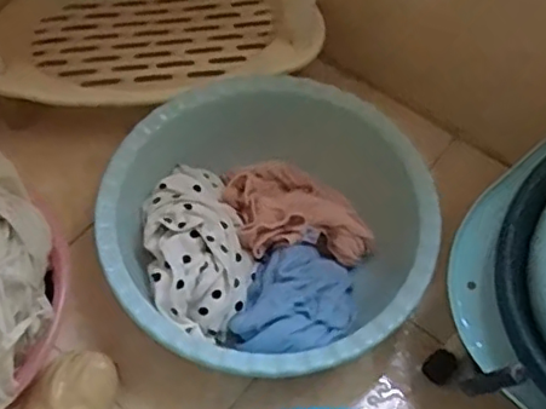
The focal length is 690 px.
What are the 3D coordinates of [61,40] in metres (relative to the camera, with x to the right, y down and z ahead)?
(-0.307, -0.238, 0.984)

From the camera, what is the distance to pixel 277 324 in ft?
2.498

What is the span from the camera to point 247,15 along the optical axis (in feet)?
3.321

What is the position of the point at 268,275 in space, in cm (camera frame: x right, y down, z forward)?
(-0.6, 8.3, 81.2)

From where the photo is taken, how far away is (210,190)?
2.814 ft

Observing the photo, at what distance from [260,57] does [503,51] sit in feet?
1.034

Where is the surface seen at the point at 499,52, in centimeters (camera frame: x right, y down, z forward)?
(29.0, -19.5, 90.0)

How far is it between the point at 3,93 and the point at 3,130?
0.183ft

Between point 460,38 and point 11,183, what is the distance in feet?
1.984

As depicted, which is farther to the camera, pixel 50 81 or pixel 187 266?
pixel 50 81

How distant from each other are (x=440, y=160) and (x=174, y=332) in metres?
0.491

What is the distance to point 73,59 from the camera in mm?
969

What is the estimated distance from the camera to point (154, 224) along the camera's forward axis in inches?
31.38

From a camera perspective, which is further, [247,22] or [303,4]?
[247,22]

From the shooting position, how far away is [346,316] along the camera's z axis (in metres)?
0.798

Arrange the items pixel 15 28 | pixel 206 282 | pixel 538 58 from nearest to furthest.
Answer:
pixel 206 282 → pixel 538 58 → pixel 15 28

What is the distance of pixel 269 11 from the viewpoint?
100.2 cm

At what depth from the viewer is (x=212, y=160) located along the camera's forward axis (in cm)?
91.2

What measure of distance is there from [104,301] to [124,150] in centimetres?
18.7

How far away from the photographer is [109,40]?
3.244 feet

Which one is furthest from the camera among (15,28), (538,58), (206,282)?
(15,28)

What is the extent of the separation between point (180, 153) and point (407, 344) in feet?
1.212

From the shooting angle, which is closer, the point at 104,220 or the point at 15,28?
the point at 104,220
